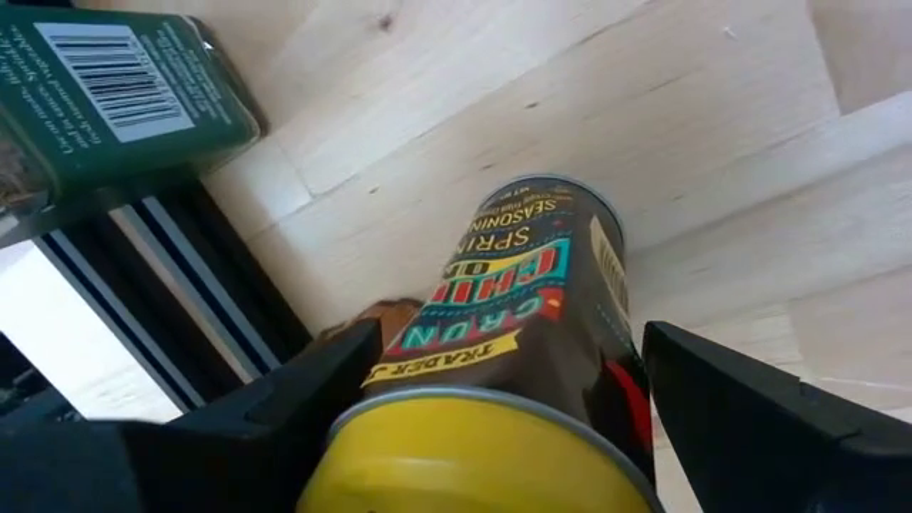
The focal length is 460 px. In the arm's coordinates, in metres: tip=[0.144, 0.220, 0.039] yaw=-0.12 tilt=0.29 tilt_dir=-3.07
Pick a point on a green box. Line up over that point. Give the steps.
Green box: pixel (116, 99)
Where the gripper would land: (533, 264)
Error right in the image ~ -0.096 m
Error up in the image ~ 0.055 m
Image right, in the arm's axes = (cos(yaw), sin(yaw)) = (cos(-0.12), sin(-0.12)) = (0.993, -0.120)
Image up, in the arm's axes = (-sin(yaw), cos(yaw)) = (0.120, 0.993)
Move = error right * image right + error up * image up = -0.096 * (0.993, -0.120) + 0.055 * (0.120, 0.993) = (-0.089, 0.066) m
Goal = tip + move = (0.144, 0.220) + (-0.089, 0.066) = (0.055, 0.286) m
Length of the move = sqrt((-0.089)**2 + 0.066**2) = 0.111 m
Lined up already (within 0.02 m)? 0.111 >= 0.02, so no
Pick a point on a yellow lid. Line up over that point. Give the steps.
Yellow lid: pixel (478, 456)
Where the gripper would land: (533, 264)
Error right in the image ~ 0.008 m (measured in the arm's xy plane; from this camera angle, the point appears left of the landing spot)
Error up in the image ~ 0.019 m (measured in the arm's xy plane; from this camera angle, the point appears below the landing spot)
Image right, in the arm's axes = (cos(yaw), sin(yaw)) = (cos(-0.12), sin(-0.12)) = (0.993, -0.120)
Image up, in the arm's axes = (-sin(yaw), cos(yaw)) = (0.120, 0.993)
Move = error right * image right + error up * image up = 0.008 * (0.993, -0.120) + 0.019 * (0.120, 0.993) = (0.010, 0.018) m
Goal = tip + move = (0.144, 0.220) + (0.010, 0.018) = (0.154, 0.238) m
Length of the move = sqrt(0.010**2 + 0.018**2) = 0.021 m
Lined up already (within 0.02 m)? 0.021 >= 0.02, so no
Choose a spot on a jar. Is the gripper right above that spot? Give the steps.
Jar: pixel (509, 342)
Where the gripper would land: (533, 264)
Error right in the image ~ 0.007 m (measured in the arm's xy plane; from this camera angle, the point appears left of the landing spot)
Error up in the image ~ 0.022 m (measured in the arm's xy plane; from this camera angle, the point appears below the landing spot)
Image right, in the arm's axes = (cos(yaw), sin(yaw)) = (cos(-0.12), sin(-0.12)) = (0.993, -0.120)
Image up, in the arm's axes = (-sin(yaw), cos(yaw)) = (0.120, 0.993)
Move = error right * image right + error up * image up = 0.007 * (0.993, -0.120) + 0.022 * (0.120, 0.993) = (0.010, 0.021) m
Goal = tip + move = (0.144, 0.220) + (0.010, 0.021) = (0.154, 0.241) m
Length of the move = sqrt(0.010**2 + 0.021**2) = 0.023 m
Lined up (within 0.02 m)? 0.023 >= 0.02, so no
